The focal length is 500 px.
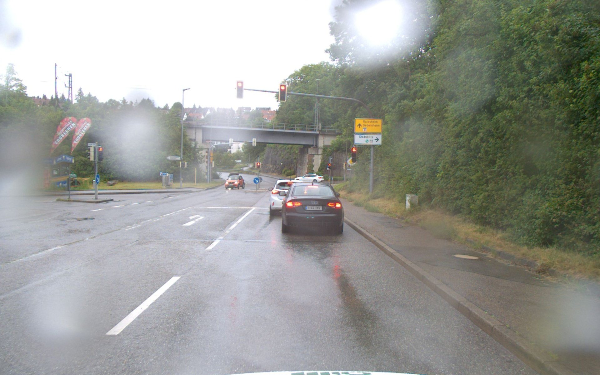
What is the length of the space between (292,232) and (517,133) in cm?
614

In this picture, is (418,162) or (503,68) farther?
(418,162)

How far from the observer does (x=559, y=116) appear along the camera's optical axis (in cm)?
975

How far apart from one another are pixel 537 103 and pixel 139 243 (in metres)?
9.23

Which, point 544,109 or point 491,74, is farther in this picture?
point 491,74

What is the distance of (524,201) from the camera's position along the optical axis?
11277mm

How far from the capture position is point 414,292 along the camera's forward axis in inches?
263

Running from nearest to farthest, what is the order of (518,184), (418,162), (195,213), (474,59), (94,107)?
(518,184) → (474,59) → (195,213) → (418,162) → (94,107)

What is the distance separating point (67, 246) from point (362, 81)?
3339 centimetres

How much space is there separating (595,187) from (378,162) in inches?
873

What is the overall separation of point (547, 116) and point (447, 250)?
3476 millimetres

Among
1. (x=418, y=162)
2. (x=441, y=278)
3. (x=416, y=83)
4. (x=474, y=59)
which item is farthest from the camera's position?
(x=416, y=83)

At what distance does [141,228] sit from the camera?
1431 centimetres

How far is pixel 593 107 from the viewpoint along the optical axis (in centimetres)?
890

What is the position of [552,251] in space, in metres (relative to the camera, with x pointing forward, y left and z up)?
(8.92, -4.38, -1.13)

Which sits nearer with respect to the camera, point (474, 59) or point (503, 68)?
point (503, 68)

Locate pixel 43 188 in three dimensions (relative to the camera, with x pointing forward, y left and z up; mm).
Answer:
(41159, 21352, -353)

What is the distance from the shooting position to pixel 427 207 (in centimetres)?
1907

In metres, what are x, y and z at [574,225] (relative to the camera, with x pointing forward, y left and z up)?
(9.28, -4.96, -0.72)

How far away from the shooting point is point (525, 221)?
10988mm

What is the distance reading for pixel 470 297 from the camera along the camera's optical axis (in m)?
6.04

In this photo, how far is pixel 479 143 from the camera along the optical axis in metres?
14.2

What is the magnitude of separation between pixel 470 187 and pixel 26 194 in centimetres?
3475
